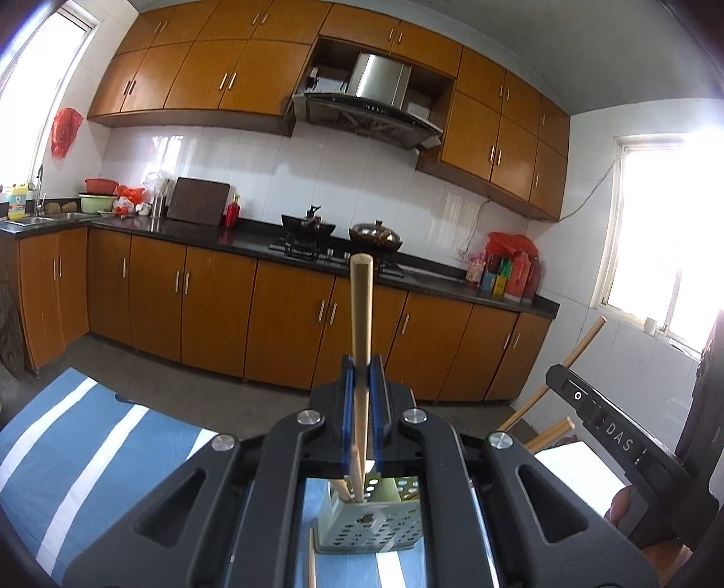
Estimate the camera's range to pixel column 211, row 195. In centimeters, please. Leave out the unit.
152.0
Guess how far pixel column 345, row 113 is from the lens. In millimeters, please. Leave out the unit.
1308
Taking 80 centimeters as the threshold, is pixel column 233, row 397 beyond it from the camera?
yes
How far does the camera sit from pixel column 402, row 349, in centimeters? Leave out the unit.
145.8
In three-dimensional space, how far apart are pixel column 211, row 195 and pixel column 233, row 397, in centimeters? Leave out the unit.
123.3
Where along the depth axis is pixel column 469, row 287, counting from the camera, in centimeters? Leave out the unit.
172.8
